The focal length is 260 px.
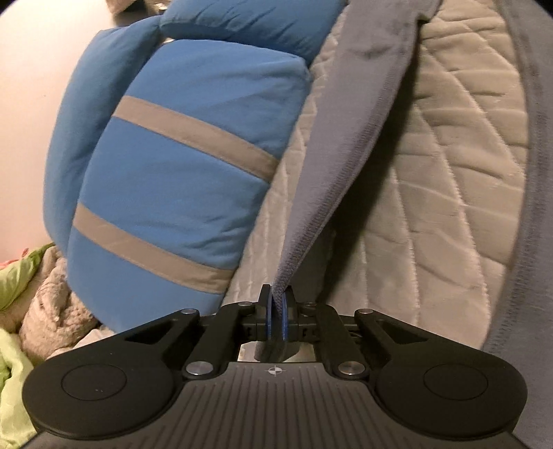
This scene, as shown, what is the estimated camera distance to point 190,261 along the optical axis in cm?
38.2

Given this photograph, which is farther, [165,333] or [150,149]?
[150,149]

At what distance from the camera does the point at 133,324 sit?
1.229ft

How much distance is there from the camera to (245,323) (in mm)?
98

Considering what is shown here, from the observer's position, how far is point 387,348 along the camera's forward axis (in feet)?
0.215

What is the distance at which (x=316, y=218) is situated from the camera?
13.5 centimetres

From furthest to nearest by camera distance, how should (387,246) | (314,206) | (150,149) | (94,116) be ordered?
1. (94,116)
2. (150,149)
3. (387,246)
4. (314,206)

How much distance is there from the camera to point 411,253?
0.479ft

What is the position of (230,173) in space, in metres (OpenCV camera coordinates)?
(-0.065, -0.088, 0.371)

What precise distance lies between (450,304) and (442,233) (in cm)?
4.2

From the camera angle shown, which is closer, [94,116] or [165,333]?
[165,333]

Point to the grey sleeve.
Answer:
(349, 138)

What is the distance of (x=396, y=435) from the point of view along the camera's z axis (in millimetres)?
35

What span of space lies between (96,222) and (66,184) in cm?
20.3

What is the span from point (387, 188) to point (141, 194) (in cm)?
34.5

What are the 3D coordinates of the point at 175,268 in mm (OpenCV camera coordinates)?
(-154, 55, 377)

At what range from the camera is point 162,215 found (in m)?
0.365

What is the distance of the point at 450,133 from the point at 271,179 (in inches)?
11.55
